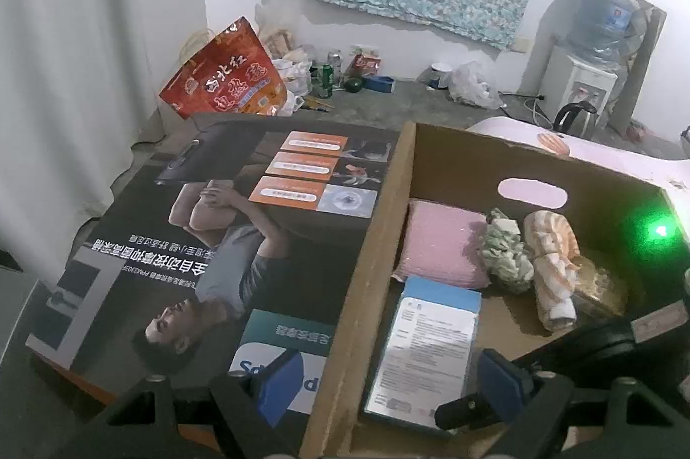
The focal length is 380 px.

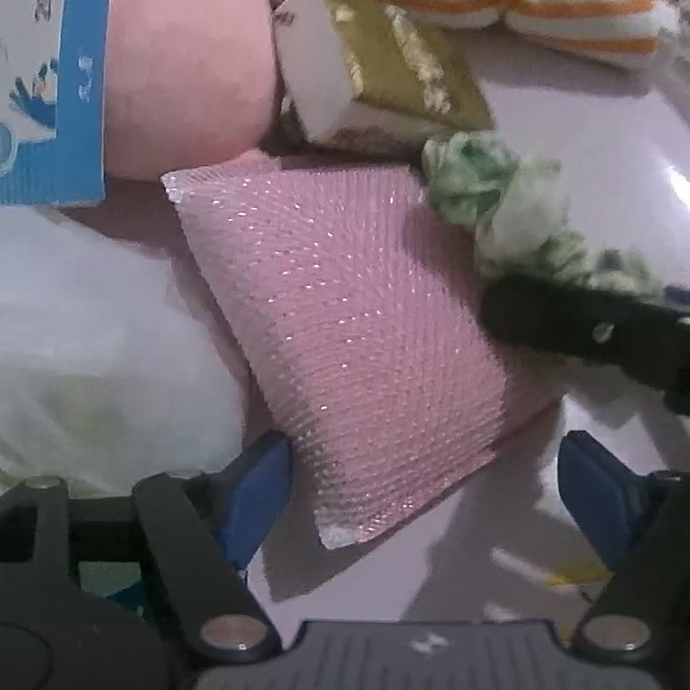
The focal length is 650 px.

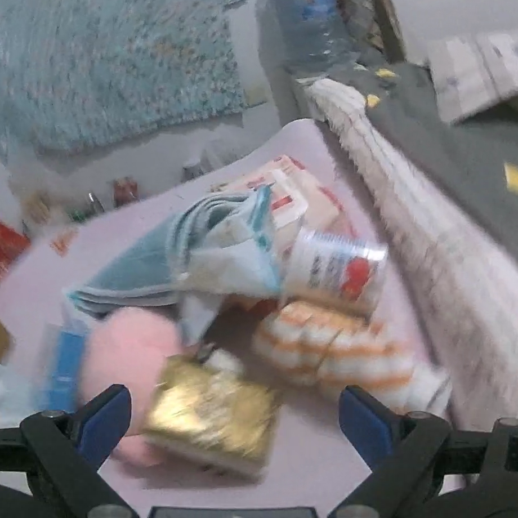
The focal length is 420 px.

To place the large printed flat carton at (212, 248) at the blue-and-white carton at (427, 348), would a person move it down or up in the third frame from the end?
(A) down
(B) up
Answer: A
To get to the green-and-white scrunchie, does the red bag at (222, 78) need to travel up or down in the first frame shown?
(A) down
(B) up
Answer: A
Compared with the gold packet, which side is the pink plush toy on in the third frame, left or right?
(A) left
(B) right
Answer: A
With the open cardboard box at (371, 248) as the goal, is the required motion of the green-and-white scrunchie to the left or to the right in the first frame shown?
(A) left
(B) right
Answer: A
